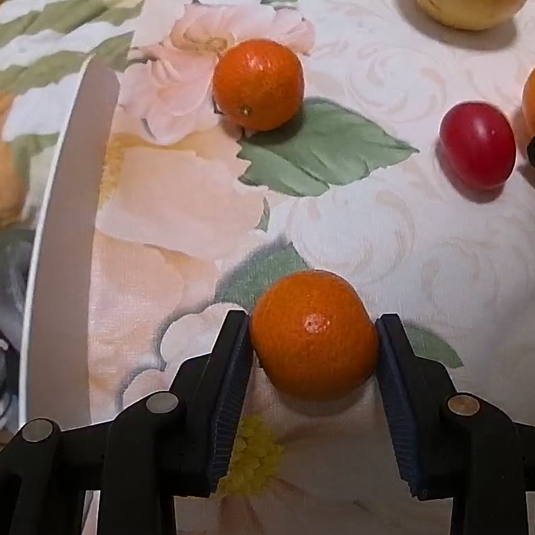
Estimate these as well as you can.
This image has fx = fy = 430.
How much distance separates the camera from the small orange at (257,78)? ~0.148 meters
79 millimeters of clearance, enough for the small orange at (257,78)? yes
